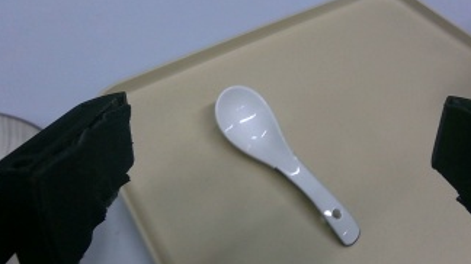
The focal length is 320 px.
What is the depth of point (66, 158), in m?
0.061
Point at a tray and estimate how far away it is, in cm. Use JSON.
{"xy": [356, 66], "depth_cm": 31.1}
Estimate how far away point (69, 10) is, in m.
0.313
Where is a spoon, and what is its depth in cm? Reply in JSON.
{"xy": [247, 121], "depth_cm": 23.9}
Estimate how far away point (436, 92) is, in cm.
30.2
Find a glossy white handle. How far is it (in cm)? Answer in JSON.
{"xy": [335, 213], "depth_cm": 21.3}
